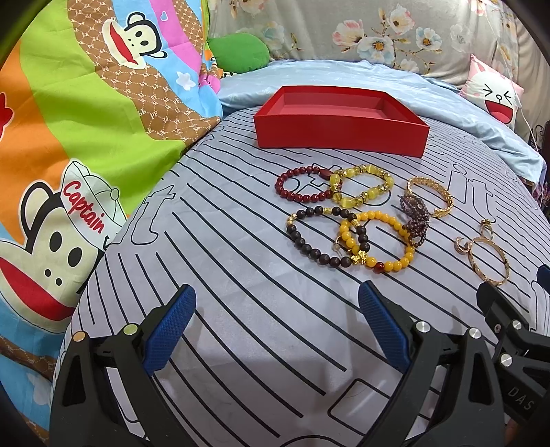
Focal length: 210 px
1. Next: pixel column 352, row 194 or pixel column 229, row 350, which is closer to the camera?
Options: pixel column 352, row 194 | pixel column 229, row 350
pixel column 229, row 350
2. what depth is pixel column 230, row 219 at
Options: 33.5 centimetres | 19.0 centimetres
19.0 centimetres
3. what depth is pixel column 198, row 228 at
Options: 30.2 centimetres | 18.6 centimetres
18.6 centimetres
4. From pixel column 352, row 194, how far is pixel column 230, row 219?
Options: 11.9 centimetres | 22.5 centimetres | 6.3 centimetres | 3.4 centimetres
11.9 centimetres
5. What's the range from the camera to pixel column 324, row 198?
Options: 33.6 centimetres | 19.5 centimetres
19.5 centimetres
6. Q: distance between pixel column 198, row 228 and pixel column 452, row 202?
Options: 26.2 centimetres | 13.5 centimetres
26.2 centimetres
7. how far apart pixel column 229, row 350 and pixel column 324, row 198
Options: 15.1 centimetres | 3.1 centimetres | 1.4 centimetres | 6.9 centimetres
15.1 centimetres
